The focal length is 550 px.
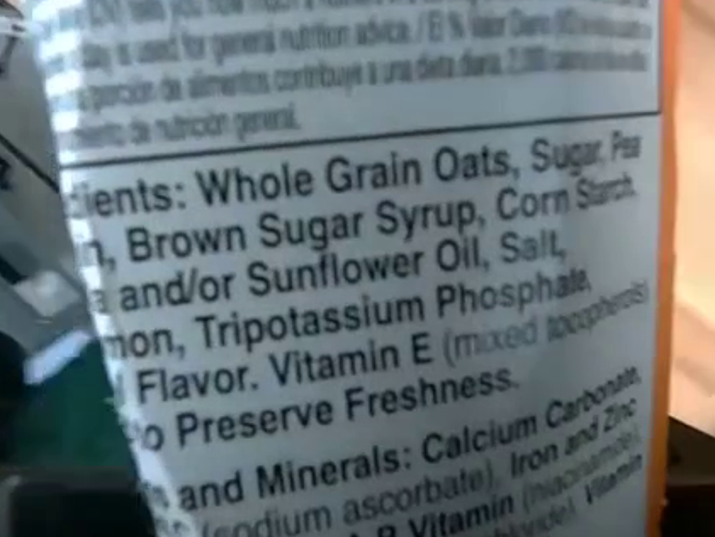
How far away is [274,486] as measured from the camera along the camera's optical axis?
0.050 meters

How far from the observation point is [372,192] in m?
0.049

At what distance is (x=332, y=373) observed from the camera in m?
0.050

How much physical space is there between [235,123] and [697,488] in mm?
57

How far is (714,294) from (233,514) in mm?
378

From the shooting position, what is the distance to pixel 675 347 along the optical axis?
0.379 metres

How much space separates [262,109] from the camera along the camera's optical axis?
0.047 metres

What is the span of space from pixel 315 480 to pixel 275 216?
2.4 centimetres

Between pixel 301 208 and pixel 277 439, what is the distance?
2.1 cm

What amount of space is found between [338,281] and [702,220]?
34.5cm

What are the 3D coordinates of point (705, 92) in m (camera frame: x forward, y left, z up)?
(0.287, -0.186, 0.094)

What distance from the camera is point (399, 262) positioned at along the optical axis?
0.050 metres

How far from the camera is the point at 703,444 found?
0.064 metres

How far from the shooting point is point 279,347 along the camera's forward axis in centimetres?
5.0

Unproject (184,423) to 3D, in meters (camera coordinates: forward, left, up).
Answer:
(0.049, 0.015, -0.014)

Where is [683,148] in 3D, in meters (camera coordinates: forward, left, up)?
(0.308, -0.186, 0.068)

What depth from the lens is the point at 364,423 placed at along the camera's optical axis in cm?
5.1

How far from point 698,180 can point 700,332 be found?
0.109m
